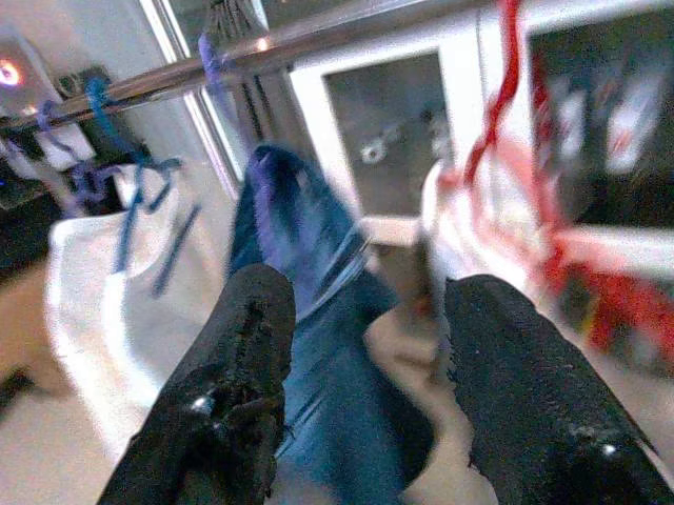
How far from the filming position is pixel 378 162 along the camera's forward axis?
3.061 ft

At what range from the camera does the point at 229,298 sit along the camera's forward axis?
0.08m

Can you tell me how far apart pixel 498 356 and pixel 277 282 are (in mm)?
47

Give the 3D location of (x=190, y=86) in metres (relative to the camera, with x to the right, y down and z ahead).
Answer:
(-0.100, -0.110, 0.290)

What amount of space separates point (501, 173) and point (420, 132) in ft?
0.68

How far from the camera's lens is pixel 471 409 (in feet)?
0.28

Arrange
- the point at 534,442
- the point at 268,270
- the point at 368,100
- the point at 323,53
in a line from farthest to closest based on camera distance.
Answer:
the point at 368,100 > the point at 323,53 > the point at 268,270 > the point at 534,442

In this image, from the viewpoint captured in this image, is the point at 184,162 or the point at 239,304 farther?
the point at 184,162

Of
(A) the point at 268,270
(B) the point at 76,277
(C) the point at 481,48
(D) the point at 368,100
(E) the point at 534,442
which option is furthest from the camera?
(D) the point at 368,100

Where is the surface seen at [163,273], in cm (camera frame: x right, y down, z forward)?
(-16.1, 2.3, 39.4)

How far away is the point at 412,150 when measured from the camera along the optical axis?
0.89m

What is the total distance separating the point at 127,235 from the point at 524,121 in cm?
57.5

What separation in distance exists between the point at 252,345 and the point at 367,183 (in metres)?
0.89

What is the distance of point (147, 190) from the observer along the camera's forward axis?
0.43 metres

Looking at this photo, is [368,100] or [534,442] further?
[368,100]

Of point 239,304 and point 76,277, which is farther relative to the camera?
point 76,277

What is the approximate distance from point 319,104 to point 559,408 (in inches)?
33.83

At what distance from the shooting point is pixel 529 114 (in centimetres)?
64.2

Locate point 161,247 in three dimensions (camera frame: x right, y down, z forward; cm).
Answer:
(-16.8, 0.0, 40.6)

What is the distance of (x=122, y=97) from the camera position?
344mm

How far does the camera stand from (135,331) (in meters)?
0.35

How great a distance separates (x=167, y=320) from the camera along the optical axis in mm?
372

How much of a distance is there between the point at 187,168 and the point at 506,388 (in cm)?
46.8
